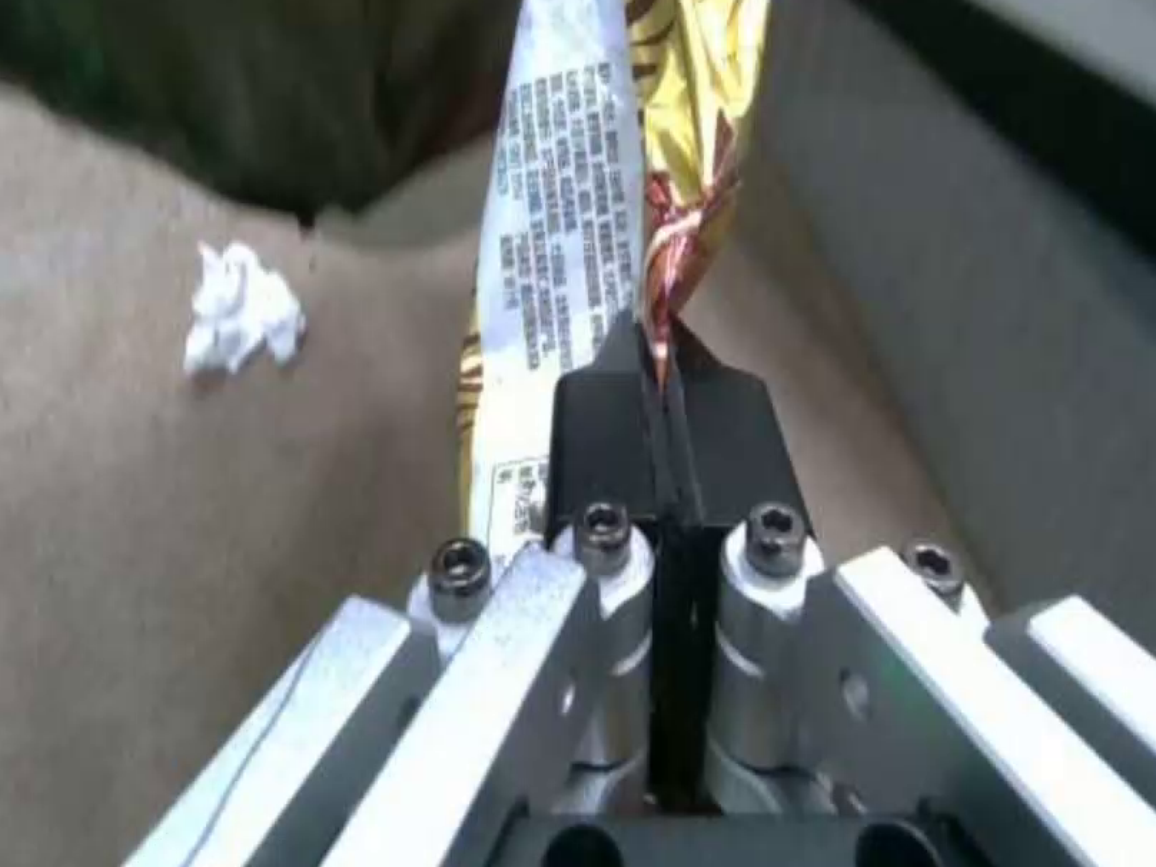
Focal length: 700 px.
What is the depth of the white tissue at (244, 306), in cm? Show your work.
True span ≈ 9.5 cm
Edges: (244, 243), (244, 364)
Span in the image = 364 - 243 = 121 px
Distance = focal length × true span / span in the image = 700 × 9.5 / 121 = 55.0 cm
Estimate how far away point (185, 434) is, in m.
0.50
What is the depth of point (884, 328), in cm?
54.7
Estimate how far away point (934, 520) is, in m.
0.50
